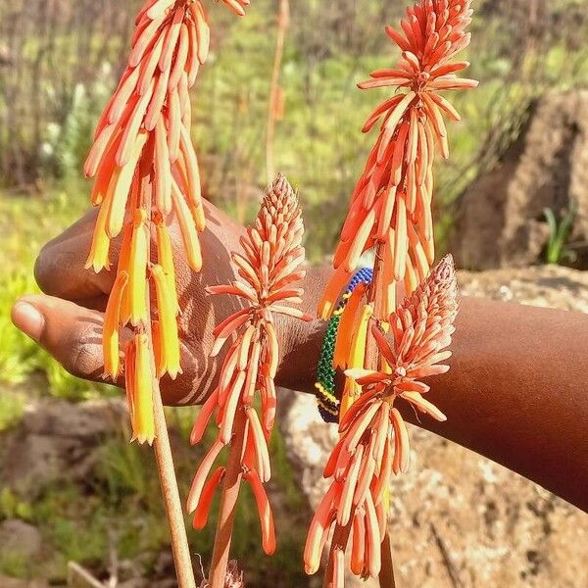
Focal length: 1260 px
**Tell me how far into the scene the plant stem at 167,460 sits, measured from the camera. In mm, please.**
386

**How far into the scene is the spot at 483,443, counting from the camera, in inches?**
20.9

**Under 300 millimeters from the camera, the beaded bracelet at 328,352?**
no

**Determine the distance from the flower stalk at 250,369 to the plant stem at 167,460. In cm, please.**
3.8

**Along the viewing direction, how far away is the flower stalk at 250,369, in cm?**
38.6

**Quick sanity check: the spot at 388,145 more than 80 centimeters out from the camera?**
no

